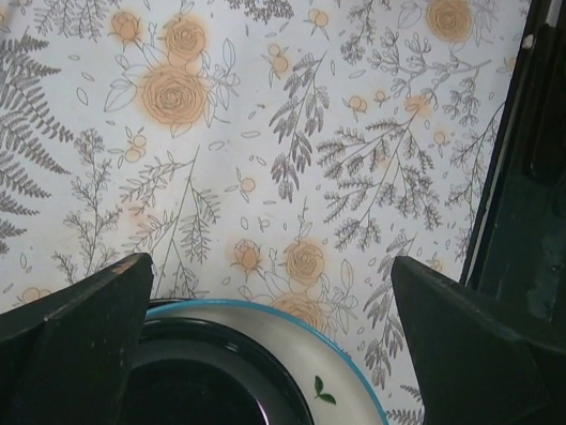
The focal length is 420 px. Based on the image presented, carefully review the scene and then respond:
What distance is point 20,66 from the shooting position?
0.855 ft

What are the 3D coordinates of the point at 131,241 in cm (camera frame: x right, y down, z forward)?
(-9.6, 1.8, 26.4)

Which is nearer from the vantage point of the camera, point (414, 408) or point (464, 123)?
point (414, 408)

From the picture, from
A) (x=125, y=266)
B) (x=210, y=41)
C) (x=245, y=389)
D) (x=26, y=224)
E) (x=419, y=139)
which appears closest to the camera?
(x=125, y=266)

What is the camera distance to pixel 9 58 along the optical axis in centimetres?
25.9

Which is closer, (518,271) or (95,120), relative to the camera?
(95,120)

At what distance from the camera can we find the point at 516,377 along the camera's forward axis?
7.4cm

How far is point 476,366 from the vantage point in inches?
3.48

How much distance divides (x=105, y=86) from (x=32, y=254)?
0.379ft

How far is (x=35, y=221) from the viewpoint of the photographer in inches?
9.98

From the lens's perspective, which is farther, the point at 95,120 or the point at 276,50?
the point at 276,50

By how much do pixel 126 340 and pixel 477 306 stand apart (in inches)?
3.85

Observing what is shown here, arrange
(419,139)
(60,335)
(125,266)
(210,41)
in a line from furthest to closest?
(419,139) > (210,41) > (125,266) > (60,335)

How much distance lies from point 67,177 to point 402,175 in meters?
0.226

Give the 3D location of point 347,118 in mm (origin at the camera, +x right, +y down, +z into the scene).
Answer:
(46, -67, 301)

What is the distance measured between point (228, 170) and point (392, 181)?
0.385ft

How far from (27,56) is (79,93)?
0.040m

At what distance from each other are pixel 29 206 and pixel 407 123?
0.261m

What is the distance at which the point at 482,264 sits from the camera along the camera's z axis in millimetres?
312

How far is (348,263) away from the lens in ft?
0.954

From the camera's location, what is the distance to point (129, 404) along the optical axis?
22.0 cm

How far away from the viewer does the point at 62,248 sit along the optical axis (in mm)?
255

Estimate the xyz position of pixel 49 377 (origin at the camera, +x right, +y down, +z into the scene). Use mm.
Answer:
(-47, 33, 83)
